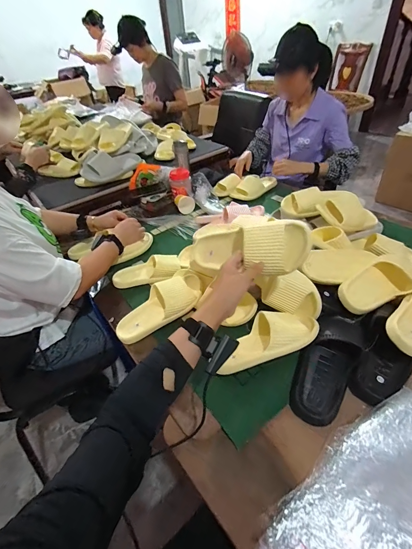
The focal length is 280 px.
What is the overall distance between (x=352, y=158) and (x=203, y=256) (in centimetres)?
90.9

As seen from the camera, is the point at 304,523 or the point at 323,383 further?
the point at 323,383

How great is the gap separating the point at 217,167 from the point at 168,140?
0.903ft

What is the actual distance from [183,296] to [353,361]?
15.47 inches

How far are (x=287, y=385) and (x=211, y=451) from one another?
19.2 centimetres

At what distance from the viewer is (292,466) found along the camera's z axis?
1.523 feet

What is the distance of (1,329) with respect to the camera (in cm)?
76.3

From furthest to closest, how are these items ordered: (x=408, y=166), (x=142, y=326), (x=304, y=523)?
(x=408, y=166)
(x=142, y=326)
(x=304, y=523)

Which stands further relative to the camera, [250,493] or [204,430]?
[204,430]

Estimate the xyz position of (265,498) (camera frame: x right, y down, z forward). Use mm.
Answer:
(96, 360, 444)

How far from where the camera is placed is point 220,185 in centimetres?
121.1

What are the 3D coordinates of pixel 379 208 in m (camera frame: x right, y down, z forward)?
(1.193, -0.454, 1.912)

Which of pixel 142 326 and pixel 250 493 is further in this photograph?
pixel 142 326

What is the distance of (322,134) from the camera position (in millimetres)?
1164

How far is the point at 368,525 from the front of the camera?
0.394 meters

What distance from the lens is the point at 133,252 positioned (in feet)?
3.028

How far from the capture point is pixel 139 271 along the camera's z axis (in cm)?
84.1

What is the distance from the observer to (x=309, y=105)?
3.806ft

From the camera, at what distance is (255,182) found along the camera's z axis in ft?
3.838

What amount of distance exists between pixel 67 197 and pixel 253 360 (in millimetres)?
1033

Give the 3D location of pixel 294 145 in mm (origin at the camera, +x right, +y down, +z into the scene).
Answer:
(386, -564, 1219)

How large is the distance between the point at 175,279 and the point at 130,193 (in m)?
0.620

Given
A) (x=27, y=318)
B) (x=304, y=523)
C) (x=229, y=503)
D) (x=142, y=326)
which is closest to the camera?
(x=304, y=523)
